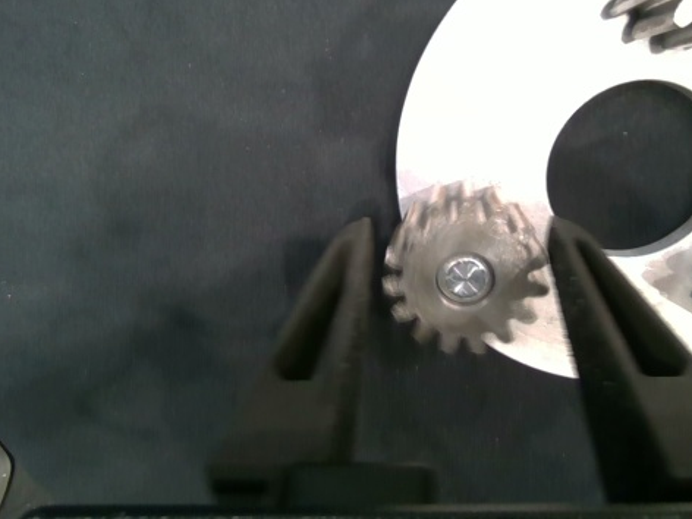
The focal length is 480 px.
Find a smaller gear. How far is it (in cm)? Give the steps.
Pixel: (464, 257)
Edge pixels: (414, 322), (523, 213)
Span in pixels = sqrt((523 - 414)^2 + (322 - 213)^2) = 154 px
Actual span ≈ 3.9 cm
Depth = focal length * actual span / span in pixels = 480 * 3.9 / 154 = 12.2 cm
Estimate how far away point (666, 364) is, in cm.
7.8
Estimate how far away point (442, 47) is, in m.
0.130
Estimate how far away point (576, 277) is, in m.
0.098
